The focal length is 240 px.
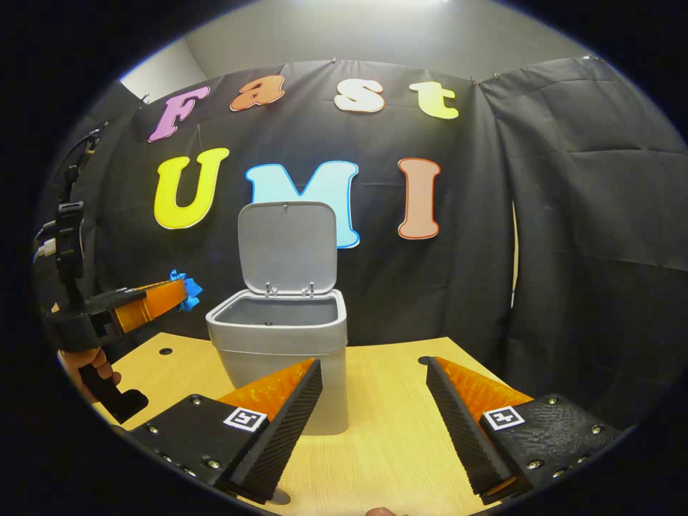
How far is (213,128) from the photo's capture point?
1.950ft

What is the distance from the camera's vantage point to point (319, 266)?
0.446 m

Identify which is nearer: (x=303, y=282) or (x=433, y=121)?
(x=303, y=282)

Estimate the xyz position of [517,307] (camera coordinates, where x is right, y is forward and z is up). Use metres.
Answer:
(0.592, 0.607, -0.192)

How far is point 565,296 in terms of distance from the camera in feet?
1.422

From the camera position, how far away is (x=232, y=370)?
0.844 ft

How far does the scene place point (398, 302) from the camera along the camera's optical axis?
719mm

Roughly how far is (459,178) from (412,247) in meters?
0.332

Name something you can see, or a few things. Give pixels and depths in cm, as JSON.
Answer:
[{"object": "bin", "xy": [283, 337], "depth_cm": 24.8}, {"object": "table", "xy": [386, 423], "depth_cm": 32.0}]

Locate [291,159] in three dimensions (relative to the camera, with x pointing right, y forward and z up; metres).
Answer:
(-0.168, 0.621, 0.335)

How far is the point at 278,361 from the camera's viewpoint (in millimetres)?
256

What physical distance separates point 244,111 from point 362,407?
105.3cm

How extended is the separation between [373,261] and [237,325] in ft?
1.639

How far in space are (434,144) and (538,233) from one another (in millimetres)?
488

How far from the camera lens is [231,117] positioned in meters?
0.599

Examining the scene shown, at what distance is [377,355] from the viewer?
62.8 cm

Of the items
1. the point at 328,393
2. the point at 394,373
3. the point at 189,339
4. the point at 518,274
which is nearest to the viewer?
the point at 328,393

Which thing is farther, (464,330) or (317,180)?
(464,330)
